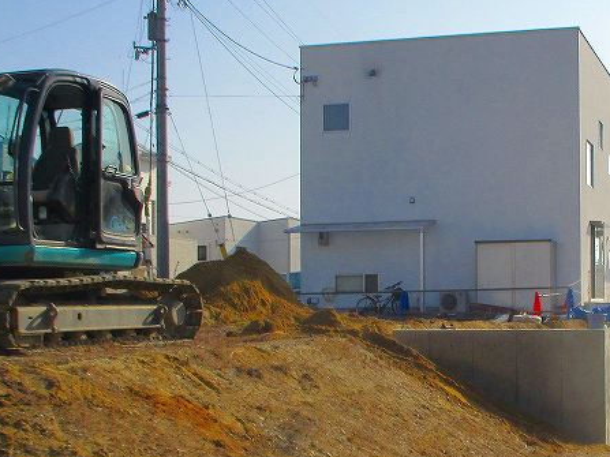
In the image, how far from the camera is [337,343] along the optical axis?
15.0m

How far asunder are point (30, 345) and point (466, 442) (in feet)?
17.0

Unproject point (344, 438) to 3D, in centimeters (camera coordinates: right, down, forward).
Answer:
(39, 209, 1084)

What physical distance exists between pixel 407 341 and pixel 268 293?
9.61 ft

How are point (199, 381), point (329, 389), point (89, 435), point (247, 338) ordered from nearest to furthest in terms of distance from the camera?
point (89, 435) → point (199, 381) → point (329, 389) → point (247, 338)

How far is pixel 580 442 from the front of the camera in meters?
15.9

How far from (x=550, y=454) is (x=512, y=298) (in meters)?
16.2

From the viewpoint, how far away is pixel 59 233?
38.2 ft

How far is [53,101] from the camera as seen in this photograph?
1175cm

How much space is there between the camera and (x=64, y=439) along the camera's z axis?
7736 millimetres

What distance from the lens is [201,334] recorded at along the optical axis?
15.0 metres

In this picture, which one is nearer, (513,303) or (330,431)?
(330,431)

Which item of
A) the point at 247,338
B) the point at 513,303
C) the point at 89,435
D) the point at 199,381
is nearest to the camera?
the point at 89,435

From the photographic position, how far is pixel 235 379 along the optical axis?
1104cm

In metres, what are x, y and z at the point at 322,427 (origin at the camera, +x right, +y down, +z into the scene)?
(0.17, 1.97, 10.82)

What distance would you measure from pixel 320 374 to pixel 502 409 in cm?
411

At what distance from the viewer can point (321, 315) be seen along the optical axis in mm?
17460

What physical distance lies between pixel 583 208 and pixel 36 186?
21.9m

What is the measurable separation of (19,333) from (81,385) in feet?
6.28

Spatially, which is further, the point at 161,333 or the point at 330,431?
the point at 161,333

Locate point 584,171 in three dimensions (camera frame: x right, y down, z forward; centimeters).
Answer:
(810, -169, 3128)

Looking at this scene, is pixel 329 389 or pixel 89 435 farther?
pixel 329 389

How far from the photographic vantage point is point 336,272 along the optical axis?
108 feet
